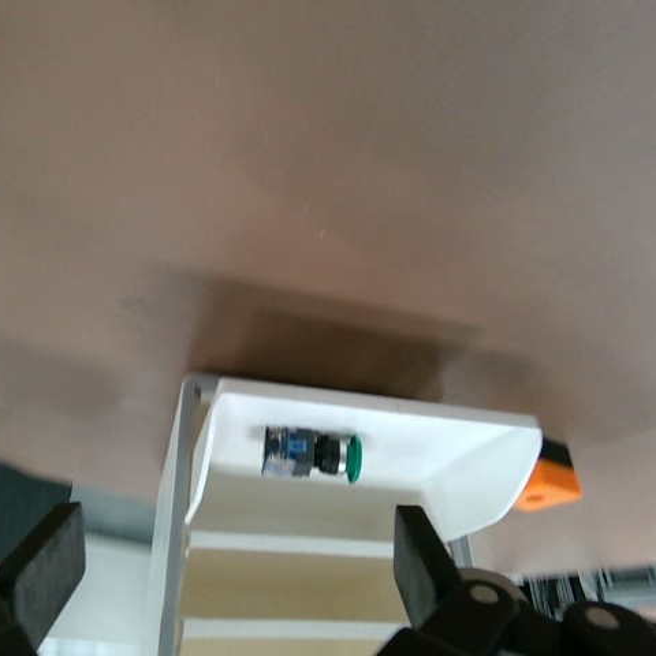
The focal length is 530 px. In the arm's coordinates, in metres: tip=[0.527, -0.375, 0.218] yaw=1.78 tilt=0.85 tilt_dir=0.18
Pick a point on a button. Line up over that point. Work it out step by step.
Button: at (312, 455)
Where the gripper would land: (262, 129)
Gap right in the image ≈ 0.040 m
Gap up in the image ≈ -0.285 m
Image right, in the arm's axes = (cos(yaw), sin(yaw)) = (cos(1.78), sin(1.78)) = (-0.208, 0.978)
Image up, in the arm's axes = (-sin(yaw), cos(yaw)) = (-0.978, -0.208)
Move = gap right * image right + gap up * image up = 0.040 * (-0.208, 0.978) + (-0.285) * (-0.978, -0.208) = (0.270, 0.098) m
Target = tip + move = (0.527, -0.375) + (0.270, 0.098) = (0.797, -0.277) m
Length of the move = sqrt(0.270^2 + 0.098^2) = 0.287 m
Lined up already (within 0.02 m)? 0.287 >= 0.02, so no
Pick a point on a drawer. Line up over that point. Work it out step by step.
Drawer: at (432, 451)
Where the gripper would land: (262, 129)
Gap right in the image ≈ 0.169 m
Gap up in the image ≈ -0.351 m
Image right, in the arm's axes = (cos(yaw), sin(yaw)) = (cos(1.78), sin(1.78)) = (-0.208, 0.978)
Image up, in the arm's axes = (-sin(yaw), cos(yaw)) = (-0.978, -0.208)
Move = gap right * image right + gap up * image up = 0.169 * (-0.208, 0.978) + (-0.351) * (-0.978, -0.208) = (0.308, 0.238) m
Target = tip + move = (0.527, -0.375) + (0.308, 0.238) = (0.835, -0.137) m
Length of the move = sqrt(0.308^2 + 0.238^2) = 0.389 m
Lined up already (within 0.02 m)? 0.389 >= 0.02, so no
